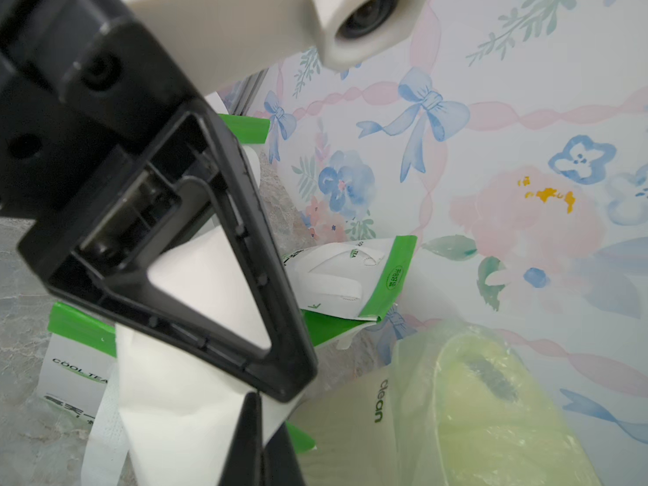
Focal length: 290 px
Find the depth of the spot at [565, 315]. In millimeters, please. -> 531mm
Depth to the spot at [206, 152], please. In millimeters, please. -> 74mm
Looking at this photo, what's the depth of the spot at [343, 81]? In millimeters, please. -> 665mm
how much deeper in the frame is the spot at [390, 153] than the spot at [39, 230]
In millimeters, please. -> 569mm
